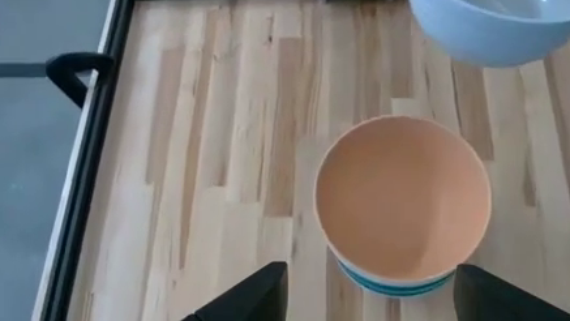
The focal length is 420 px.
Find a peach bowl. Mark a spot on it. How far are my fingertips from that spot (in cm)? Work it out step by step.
Where the fingertips would meet: at (379, 285), depth ≈ 11.0 cm
Peach bowl: at (403, 200), depth ≈ 39.3 cm
Ahead = object depth − fingertip depth = 39.3 − 11.0 = 28.3 cm
Right of the fingertips ≈ 4.8 cm
Down from the fingertips ≈ -2.9 cm
Straight-line distance = √(ahead² + right² + down²) = √(28.3² + 4.8² + (-2.9)²) = 28.9 cm
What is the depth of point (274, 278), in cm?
9.5
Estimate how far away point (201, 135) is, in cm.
60.2
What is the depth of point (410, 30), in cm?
65.0
